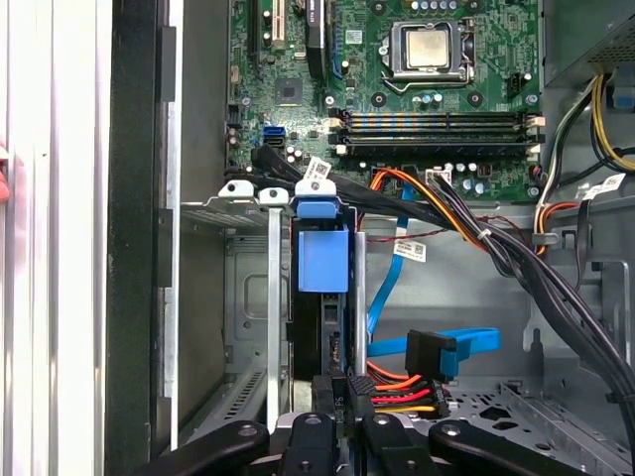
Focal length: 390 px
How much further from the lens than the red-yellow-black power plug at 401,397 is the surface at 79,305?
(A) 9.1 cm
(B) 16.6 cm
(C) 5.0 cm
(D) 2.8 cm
(B)
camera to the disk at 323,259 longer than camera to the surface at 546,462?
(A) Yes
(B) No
(A)
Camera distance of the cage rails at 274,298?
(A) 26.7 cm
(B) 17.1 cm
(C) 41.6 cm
(B)
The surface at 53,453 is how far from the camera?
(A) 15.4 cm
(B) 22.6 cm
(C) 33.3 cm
(C)
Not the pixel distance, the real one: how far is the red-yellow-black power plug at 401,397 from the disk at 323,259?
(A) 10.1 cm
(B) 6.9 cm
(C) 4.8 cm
(B)
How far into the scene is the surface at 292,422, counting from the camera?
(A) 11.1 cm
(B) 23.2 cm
(A)
